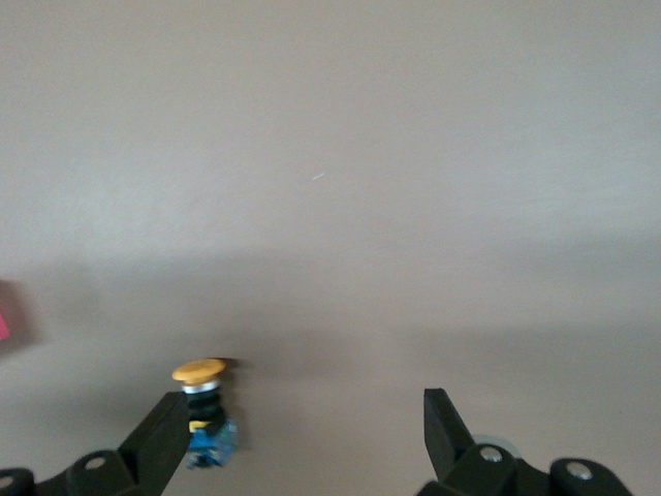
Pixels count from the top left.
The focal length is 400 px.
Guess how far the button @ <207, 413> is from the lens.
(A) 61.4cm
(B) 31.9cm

B

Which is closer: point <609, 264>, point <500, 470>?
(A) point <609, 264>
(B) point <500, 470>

B

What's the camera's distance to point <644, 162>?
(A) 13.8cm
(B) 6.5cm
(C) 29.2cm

C

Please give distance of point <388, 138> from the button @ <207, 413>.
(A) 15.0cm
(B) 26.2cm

B

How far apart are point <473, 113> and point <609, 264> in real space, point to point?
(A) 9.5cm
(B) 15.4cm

B

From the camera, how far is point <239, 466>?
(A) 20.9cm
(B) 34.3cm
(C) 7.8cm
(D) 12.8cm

B

